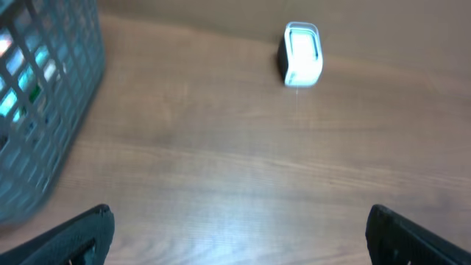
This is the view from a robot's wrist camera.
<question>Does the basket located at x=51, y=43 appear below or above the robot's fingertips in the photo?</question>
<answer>Above.</answer>
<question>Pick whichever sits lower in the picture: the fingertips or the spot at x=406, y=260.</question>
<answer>The spot at x=406, y=260.</answer>
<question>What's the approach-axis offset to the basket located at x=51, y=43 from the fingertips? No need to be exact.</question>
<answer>0.23 m.</answer>
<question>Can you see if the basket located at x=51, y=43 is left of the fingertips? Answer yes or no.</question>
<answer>Yes.</answer>
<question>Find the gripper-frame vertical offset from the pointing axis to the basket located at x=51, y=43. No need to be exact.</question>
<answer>0.04 m up.</answer>
